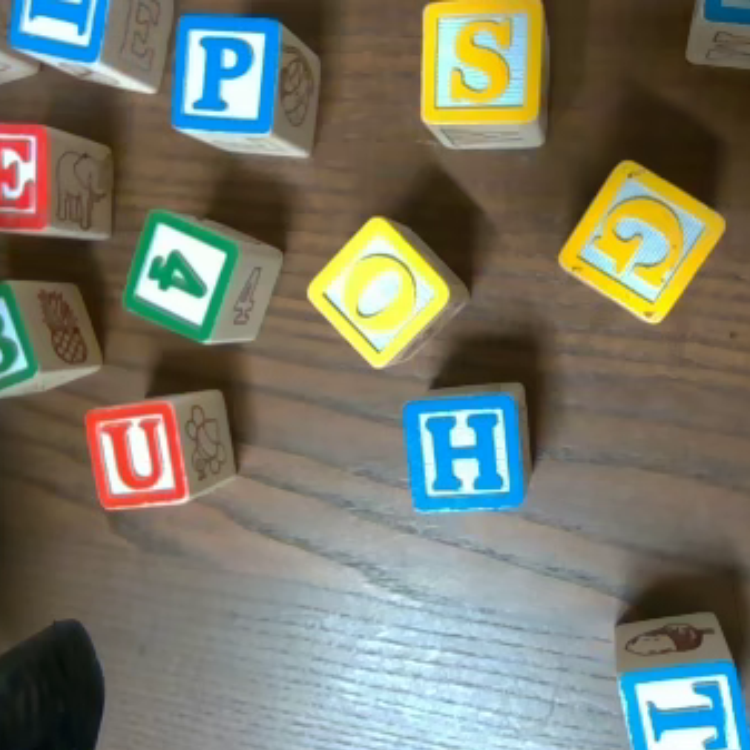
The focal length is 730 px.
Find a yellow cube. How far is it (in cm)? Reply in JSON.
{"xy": [648, 232], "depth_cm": 17.5}
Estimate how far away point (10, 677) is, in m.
0.078
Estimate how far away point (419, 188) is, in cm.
21.5
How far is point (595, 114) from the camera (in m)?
0.203
